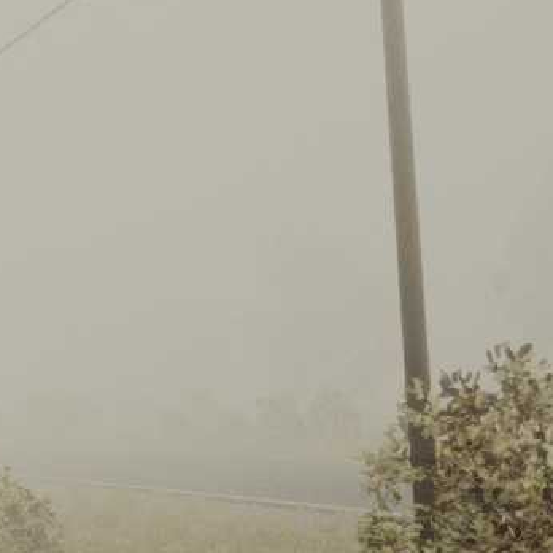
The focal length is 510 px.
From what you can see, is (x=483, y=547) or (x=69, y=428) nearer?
(x=483, y=547)

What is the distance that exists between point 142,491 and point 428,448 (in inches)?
479

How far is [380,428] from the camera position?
99.0 ft

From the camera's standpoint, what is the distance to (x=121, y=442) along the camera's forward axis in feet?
97.0

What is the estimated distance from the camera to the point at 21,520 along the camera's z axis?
8587 mm

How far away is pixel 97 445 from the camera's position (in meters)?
29.0

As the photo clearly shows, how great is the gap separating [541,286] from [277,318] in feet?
75.2

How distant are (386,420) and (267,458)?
59.0 ft

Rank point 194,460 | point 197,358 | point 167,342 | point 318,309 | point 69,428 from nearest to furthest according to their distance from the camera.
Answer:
point 194,460 → point 69,428 → point 318,309 → point 197,358 → point 167,342

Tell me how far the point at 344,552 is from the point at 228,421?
20.4 meters

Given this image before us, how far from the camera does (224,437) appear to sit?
2784 cm

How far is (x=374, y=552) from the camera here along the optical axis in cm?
490

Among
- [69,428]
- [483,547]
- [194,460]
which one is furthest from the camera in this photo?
[69,428]

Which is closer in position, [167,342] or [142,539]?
[142,539]

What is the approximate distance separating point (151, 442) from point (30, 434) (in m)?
13.2

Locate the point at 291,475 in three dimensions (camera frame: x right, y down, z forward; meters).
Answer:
(0.48, 6.65, 16.01)

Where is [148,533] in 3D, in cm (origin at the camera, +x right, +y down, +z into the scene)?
(-261, 526, 946)

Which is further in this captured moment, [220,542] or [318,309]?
[318,309]

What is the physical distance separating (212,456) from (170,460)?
193 centimetres
